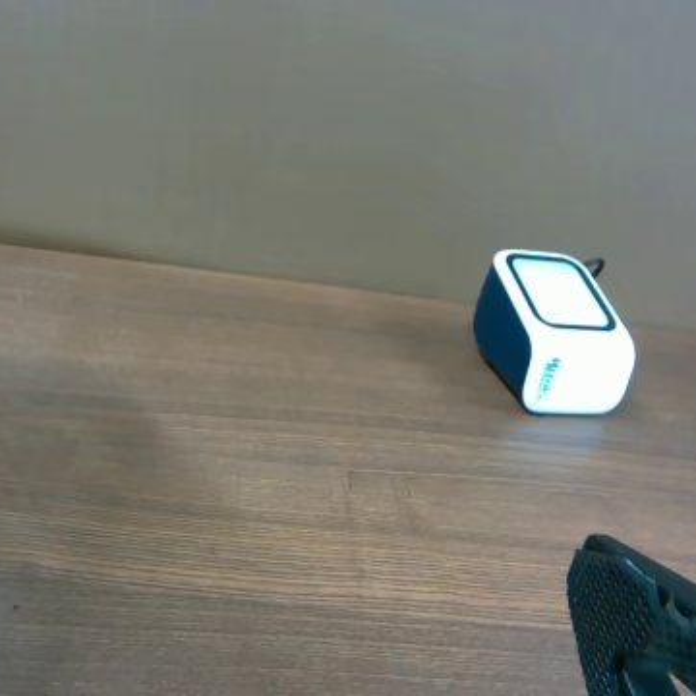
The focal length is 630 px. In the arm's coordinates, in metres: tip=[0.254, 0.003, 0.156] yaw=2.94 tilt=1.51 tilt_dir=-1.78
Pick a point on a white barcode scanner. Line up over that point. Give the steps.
White barcode scanner: at (555, 345)
Where the gripper would land: below the picture
Error right in the picture ~ 0.230 m
Error up in the picture ~ 0.332 m
Picture right, in the arm's axes = (cos(yaw), sin(yaw)) = (cos(2.94), sin(2.94)) = (-0.980, 0.200)
Picture up, in the arm's axes = (-sin(yaw), cos(yaw)) = (-0.200, -0.980)
Move = error right * picture right + error up * picture up = 0.230 * (-0.980, 0.200) + 0.332 * (-0.200, -0.980) = (-0.292, -0.279) m
Target = tip + move = (0.254, 0.003) + (-0.292, -0.279) = (-0.038, -0.276) m
Length of the move = sqrt((-0.292)**2 + (-0.279)**2) = 0.404 m
Lined up to begin with (within 0.02 m)? 0.404 >= 0.02, so no
